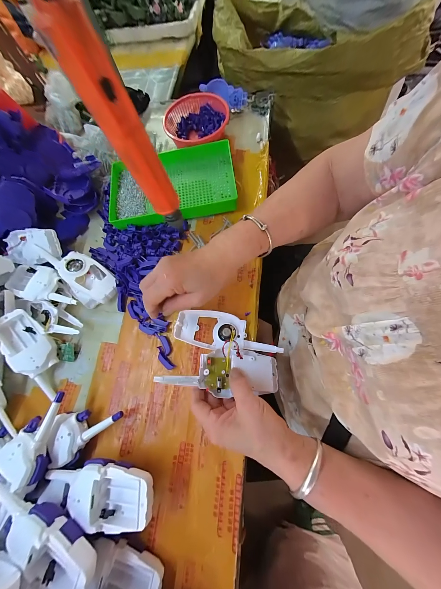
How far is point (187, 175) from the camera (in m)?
0.41
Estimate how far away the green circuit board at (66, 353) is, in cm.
37.4
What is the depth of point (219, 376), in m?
0.29
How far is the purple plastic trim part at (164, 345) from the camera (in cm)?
35.6
